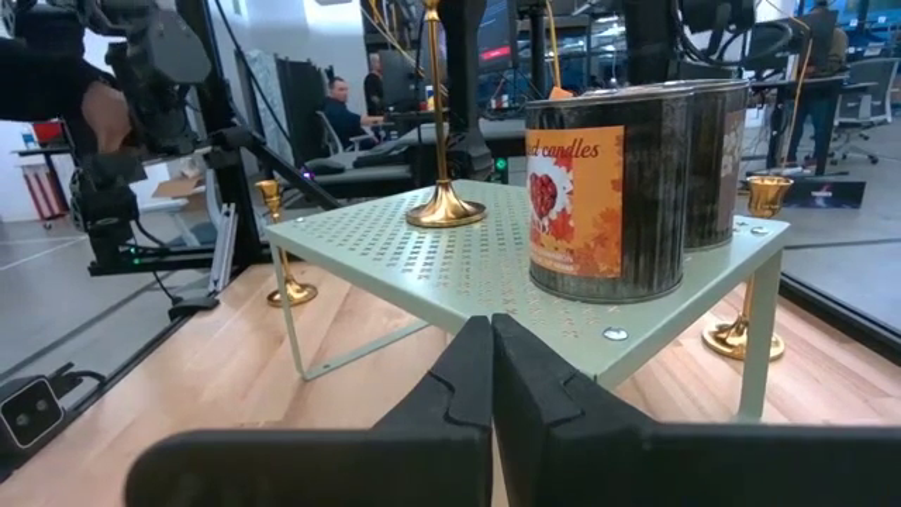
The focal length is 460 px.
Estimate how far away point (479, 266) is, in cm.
26.3
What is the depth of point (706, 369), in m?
0.407
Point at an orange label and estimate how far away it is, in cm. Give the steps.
Location: (573, 155)
Edge pixels: (575, 130), (575, 273)
Size in the image = 273 - 130 = 143 px
Real size ≈ 6.3 cm
Depth = focal length × real size / size in the image = 460 × 6.3 / 143 = 20.3 cm
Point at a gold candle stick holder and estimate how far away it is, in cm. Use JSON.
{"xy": [724, 337], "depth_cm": 43.9}
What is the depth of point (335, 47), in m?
3.913
